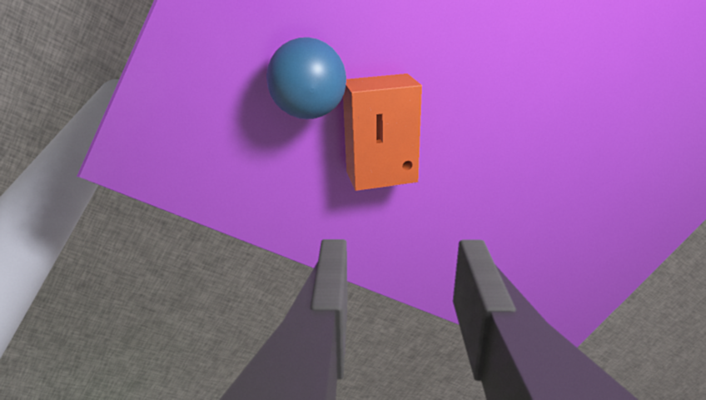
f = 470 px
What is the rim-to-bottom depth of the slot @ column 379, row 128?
~0.007 metres.
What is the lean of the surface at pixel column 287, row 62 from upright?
~39°.
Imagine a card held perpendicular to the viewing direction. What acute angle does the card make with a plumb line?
~58°.
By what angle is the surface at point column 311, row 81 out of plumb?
~79°.
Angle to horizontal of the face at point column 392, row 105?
~0°.
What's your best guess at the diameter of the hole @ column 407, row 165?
~0.009 metres.
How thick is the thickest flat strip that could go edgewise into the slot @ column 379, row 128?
~0.005 metres.
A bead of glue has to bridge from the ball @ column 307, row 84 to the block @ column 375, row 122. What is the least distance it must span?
~0.004 metres.
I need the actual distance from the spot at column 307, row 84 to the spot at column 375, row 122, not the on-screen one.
~0.067 metres.
